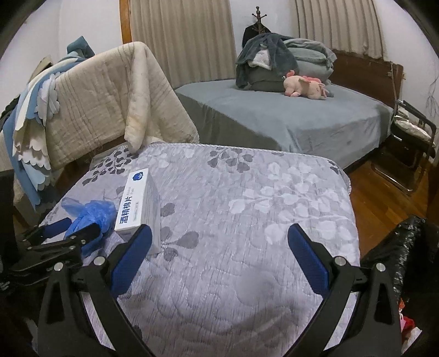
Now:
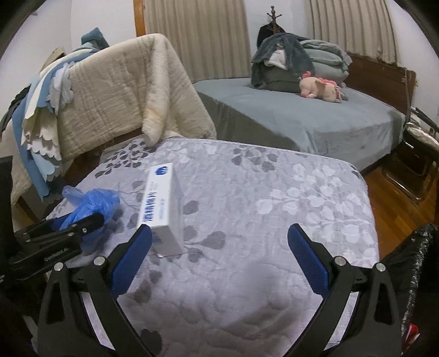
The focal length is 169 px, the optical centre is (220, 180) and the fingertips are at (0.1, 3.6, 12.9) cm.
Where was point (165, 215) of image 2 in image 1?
[138, 217]
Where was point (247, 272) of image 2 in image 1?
[219, 269]
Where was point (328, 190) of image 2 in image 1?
[303, 188]
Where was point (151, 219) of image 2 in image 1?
[126, 221]
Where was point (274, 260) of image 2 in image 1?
[244, 258]
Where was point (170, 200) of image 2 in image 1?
[145, 203]
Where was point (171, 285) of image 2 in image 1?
[149, 282]
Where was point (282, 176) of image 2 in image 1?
[256, 176]
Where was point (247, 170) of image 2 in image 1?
[222, 171]
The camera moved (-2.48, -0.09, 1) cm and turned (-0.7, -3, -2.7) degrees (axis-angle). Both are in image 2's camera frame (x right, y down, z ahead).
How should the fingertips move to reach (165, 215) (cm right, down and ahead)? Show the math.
In image 1: (138, 217)
Lens distortion: too large to triangulate
Estimated depth ≈ 14.4 cm
Right of the camera ≈ -5.0 cm
Down from the camera ≈ 3.2 cm
Offset = (right, down, depth) - fingertips = (-5.0, 3.2, 14.4) - (0.1, 3.6, 12.9) = (-5.1, -0.4, 1.5) cm
Between the fingers? no
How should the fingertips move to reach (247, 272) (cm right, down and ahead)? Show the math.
In image 1: (219, 269)
Lens distortion: too large to triangulate
Estimated depth ≈ 14.6 cm
Right of the camera ≈ 2.7 cm
Down from the camera ≈ 9.1 cm
Offset = (right, down, depth) - fingertips = (2.7, 9.1, 14.6) - (0.1, 3.6, 12.9) = (2.6, 5.5, 1.7) cm
Between the fingers? no
